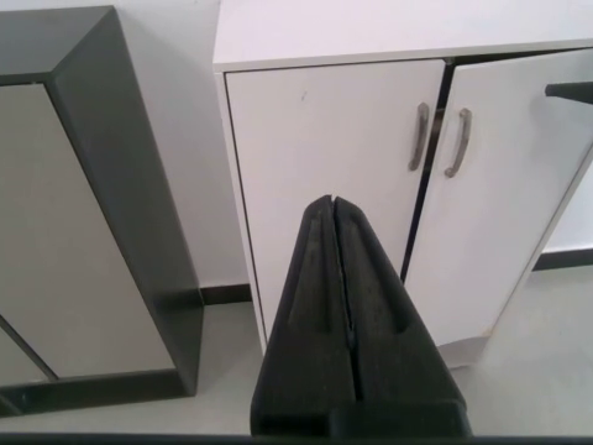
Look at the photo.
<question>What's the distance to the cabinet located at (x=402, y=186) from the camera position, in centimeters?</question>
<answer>approximately 57.4 cm</answer>
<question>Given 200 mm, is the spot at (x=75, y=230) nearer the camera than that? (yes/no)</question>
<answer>no</answer>
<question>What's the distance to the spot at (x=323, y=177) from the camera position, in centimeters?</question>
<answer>approximately 55.3 cm</answer>
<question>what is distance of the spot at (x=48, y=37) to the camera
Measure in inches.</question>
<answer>approximately 21.0 in</answer>
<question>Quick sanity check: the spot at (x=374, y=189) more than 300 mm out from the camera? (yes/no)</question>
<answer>yes</answer>
